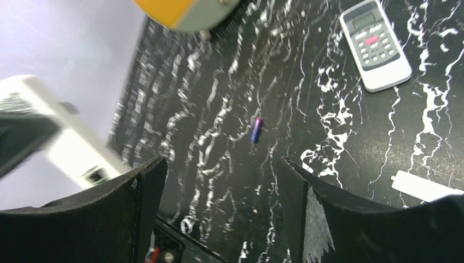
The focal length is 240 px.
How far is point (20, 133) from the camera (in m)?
0.18
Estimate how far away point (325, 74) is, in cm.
36.8
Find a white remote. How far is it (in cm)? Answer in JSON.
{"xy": [382, 63], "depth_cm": 31.1}
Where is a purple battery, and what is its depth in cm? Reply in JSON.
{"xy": [258, 121], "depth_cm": 41.2}
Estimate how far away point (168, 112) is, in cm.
55.9
